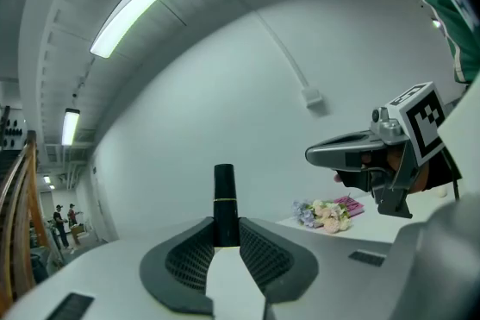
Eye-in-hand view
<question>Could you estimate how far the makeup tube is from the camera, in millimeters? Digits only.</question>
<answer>111</answer>
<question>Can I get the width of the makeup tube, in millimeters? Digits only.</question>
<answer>19</answer>
